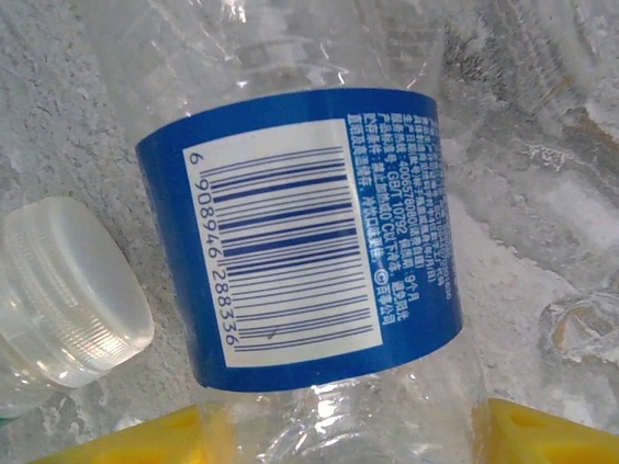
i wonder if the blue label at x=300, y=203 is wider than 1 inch yes
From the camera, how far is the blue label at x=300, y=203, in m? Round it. About 0.06 meters.
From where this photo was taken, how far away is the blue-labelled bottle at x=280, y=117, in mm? The depth is 64 millimeters.
